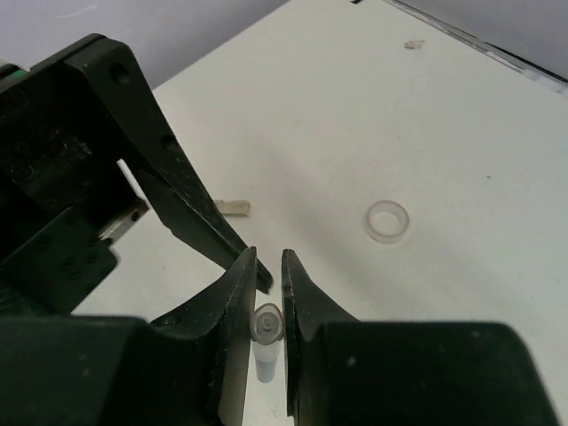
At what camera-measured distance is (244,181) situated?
50.7cm

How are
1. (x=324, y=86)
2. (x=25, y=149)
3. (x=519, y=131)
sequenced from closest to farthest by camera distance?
(x=25, y=149) < (x=519, y=131) < (x=324, y=86)

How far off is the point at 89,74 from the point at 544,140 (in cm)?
51.9

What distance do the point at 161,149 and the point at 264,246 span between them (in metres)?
0.314

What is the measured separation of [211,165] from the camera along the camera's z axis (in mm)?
533

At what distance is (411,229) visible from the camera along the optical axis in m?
0.426

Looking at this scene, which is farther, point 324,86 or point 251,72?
point 251,72

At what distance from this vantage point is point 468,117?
0.484 meters

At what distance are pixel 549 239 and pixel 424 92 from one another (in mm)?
262

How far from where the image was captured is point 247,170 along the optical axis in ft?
1.689

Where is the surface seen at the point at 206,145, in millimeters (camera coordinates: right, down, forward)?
(-122, -106, 553)

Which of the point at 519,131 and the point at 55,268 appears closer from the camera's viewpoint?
the point at 55,268

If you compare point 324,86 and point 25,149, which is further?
point 324,86

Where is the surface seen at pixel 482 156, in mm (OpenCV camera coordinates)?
(258, -74, 453)

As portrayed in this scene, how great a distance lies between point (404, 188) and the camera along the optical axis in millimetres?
453

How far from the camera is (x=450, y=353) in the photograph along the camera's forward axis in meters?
0.032

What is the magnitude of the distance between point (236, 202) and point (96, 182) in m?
0.325

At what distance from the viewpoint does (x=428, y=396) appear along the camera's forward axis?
1.18 inches

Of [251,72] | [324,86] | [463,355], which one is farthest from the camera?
[251,72]

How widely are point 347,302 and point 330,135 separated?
24.4cm

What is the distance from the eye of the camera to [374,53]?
57.6cm

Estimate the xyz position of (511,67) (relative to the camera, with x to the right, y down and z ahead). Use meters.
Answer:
(0.338, -0.216, 0.518)

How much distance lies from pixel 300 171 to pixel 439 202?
0.188 metres
